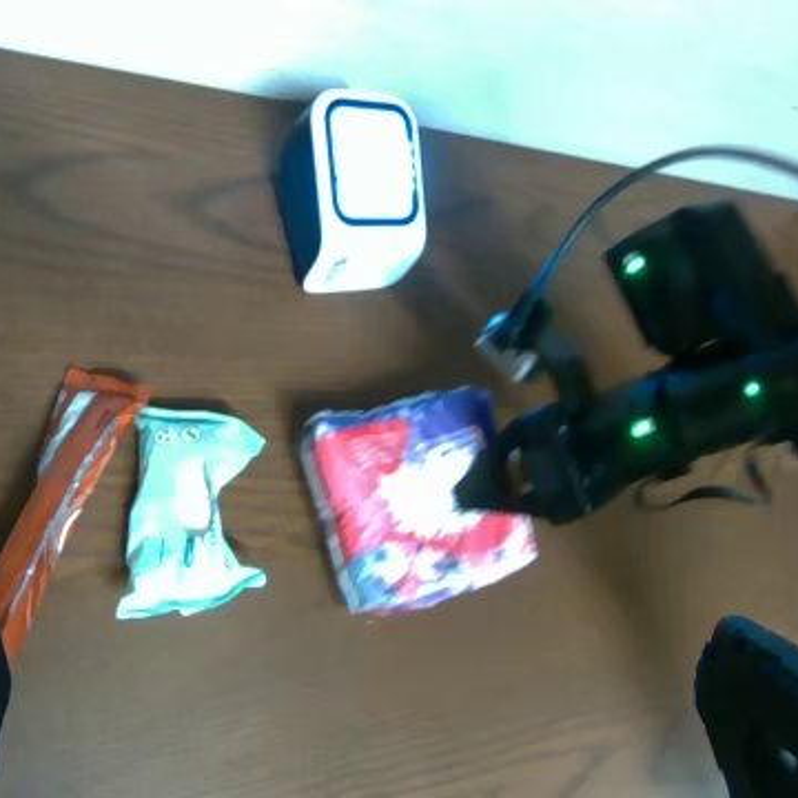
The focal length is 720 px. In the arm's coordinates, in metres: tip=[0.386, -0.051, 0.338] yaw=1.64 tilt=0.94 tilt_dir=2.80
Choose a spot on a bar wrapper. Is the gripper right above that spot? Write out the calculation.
Bar wrapper: pixel (422, 550)
Spot straight below the gripper: (29, 673)
Offset right in the image ≈ 0.206 m
Offset up in the image ≈ 0.073 m
Image right, in the arm's axes = (cos(yaw), sin(yaw)) = (cos(1.64), sin(1.64)) = (-0.069, 0.998)
Image up, in the arm's axes = (-sin(yaw), cos(yaw)) = (-0.998, -0.069)
Move = offset right × image right + offset up × image up = 0.206 × (-0.069, 0.998) + 0.073 × (-0.998, -0.069) = (-0.087, 0.201) m
Goal = tip + move = (0.386, -0.051) + (-0.087, 0.201) = (0.299, 0.150) m
Distance to move = √((-0.087)² + 0.201²) = 0.219 m
Lined up (within 0.02 m)? 0.219 ≥ 0.02, so no
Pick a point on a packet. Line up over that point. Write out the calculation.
Packet: pixel (200, 446)
Spot straight below the gripper: (29, 673)
Offset right in the image ≈ 0.069 m
Offset up in the image ≈ 0.125 m
Image right, in the arm's axes = (cos(yaw), sin(yaw)) = (cos(1.64), sin(1.64)) = (-0.069, 0.998)
Image up, in the arm's axes = (-sin(yaw), cos(yaw)) = (-0.998, -0.069)
Move = offset right × image right + offset up × image up = 0.069 × (-0.069, 0.998) + 0.125 × (-0.998, -0.069) = (-0.130, 0.060) m
Goal = tip + move = (0.386, -0.051) + (-0.130, 0.060) = (0.256, 0.009) m
Distance to move = √((-0.130)² + 0.060²) = 0.143 m
Lined up before the move (within 0.02 m)? 0.143 ≥ 0.02, so no
